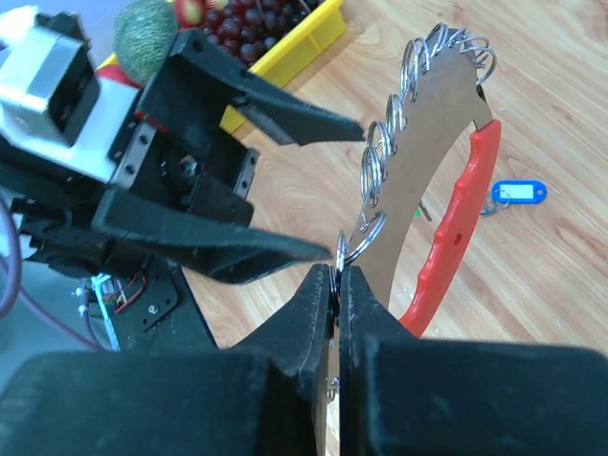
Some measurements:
Prompt: How far away from the viewer does the point at [207, 54] sit? Report lengths in mm.
Response: Roughly 251 mm.

Prompt: Estimate the camera's range to the point at [116, 330]. Report lengths in mm.
Response: The depth is 552 mm.

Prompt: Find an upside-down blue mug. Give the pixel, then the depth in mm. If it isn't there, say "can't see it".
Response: can't see it

Prompt: Find a blue-tagged key and give the pixel. If it isn't there, say "can't see it".
Response: [517, 193]

